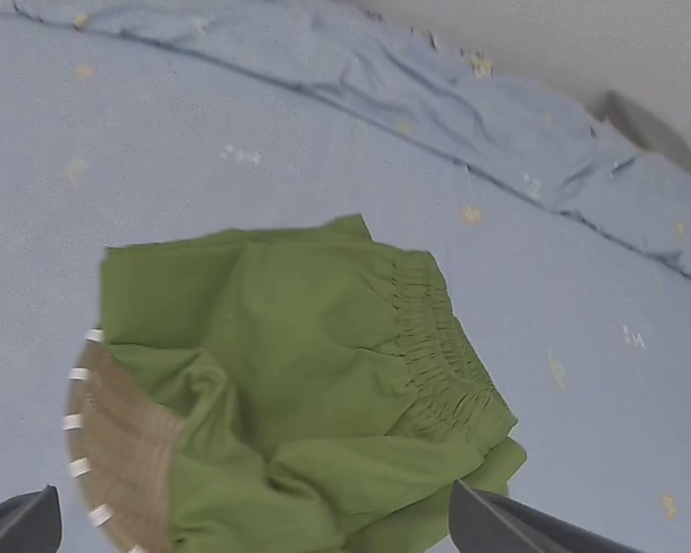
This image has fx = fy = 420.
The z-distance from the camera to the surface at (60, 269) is thirty-four centimetres.
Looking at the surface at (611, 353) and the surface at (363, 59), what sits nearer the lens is the surface at (611, 353).
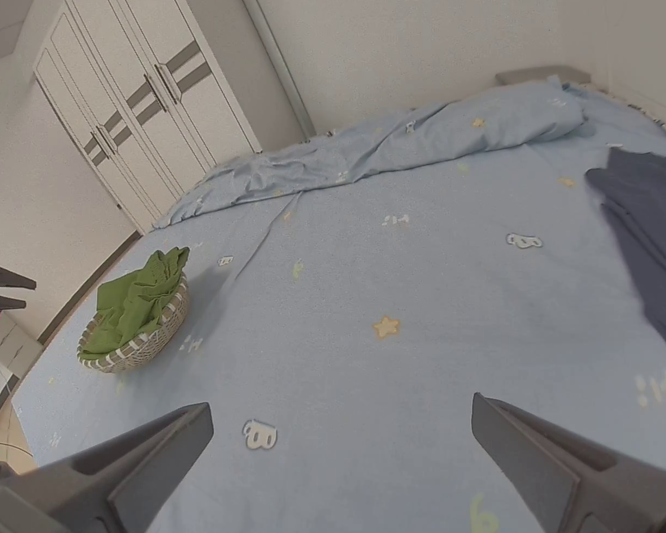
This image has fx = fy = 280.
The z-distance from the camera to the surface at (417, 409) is twenty-five centimetres.
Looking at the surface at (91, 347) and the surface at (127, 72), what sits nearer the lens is the surface at (91, 347).
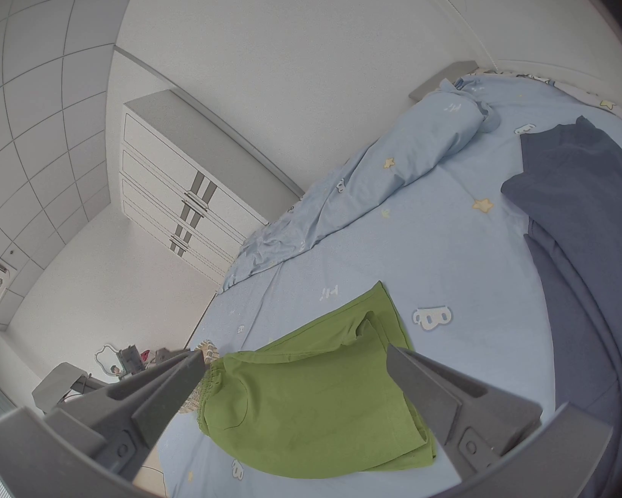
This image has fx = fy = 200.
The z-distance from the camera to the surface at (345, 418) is twenty centimetres.
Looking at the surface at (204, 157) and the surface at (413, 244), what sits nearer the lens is the surface at (413, 244).
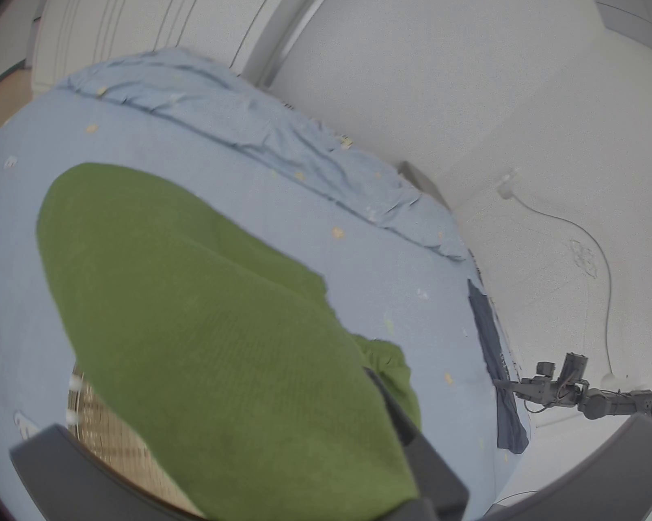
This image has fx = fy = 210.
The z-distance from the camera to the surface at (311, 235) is forty-four centimetres.
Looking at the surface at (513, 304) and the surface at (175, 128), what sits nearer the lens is the surface at (175, 128).
